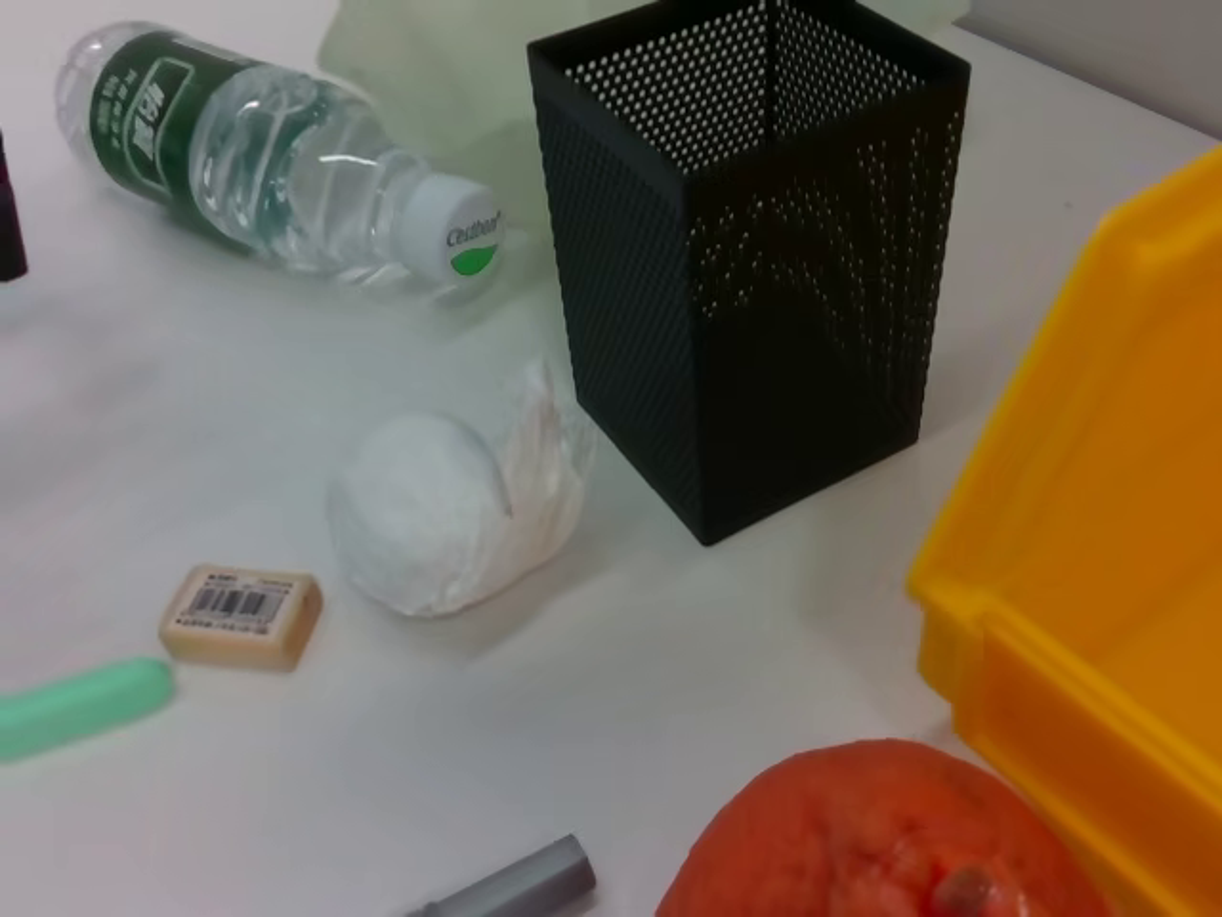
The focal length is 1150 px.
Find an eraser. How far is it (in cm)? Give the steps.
Position in the image: (239, 619)
Edges: (166, 611), (314, 624)
Span in the image = √((314 - 166)² + (624 - 611)²) = 149 px
Real span ≈ 3.5 cm
Depth = focal length · real span / span in the image = 1150 · 3.5 / 149 = 27.0 cm
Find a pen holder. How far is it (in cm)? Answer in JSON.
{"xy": [753, 157], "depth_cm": 22.8}
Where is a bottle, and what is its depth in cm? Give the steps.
Position in the image: (264, 153)
Edges: (241, 245), (317, 81)
Span in the image = √((317 - 241)² + (245 - 81)²) = 181 px
Real span ≈ 5.9 cm
Depth = focal length · real span / span in the image = 1150 · 5.9 / 181 = 37.5 cm
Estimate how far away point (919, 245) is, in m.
0.269
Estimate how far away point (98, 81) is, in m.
0.398
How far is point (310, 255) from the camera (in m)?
0.375
